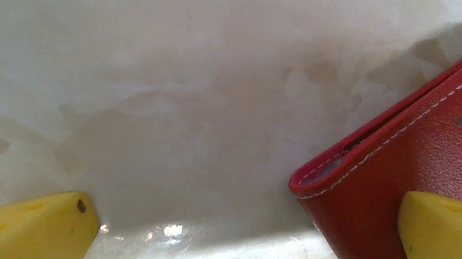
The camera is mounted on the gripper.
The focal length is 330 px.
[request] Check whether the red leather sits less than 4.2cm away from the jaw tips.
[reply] No
